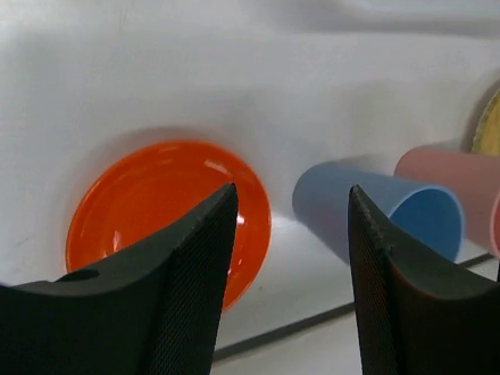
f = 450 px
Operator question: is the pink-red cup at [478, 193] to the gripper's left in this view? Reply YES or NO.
NO.

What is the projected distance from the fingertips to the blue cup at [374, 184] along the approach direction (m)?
0.100 meters.

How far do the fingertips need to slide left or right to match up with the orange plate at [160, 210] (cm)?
Left 10.3 centimeters.

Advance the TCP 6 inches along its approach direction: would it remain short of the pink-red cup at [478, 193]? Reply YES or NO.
NO.

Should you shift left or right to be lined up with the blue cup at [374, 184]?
Right.

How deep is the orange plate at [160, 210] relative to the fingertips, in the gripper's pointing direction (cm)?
8.6 centimeters.

